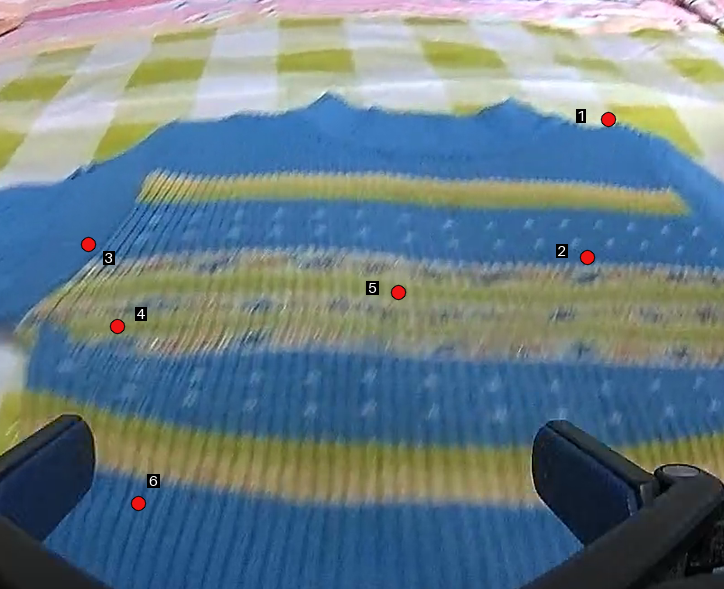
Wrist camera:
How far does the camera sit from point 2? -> 30.1 centimeters
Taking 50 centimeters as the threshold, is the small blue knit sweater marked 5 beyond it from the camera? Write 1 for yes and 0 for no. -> 0
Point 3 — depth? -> 29.3 centimeters
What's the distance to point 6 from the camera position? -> 20.3 centimeters
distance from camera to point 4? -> 25.9 centimeters
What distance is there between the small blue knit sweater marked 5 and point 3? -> 14.4 centimeters
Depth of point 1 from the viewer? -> 41.8 centimeters
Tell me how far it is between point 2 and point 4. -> 21.0 centimeters
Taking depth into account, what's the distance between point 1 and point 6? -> 37.0 centimeters
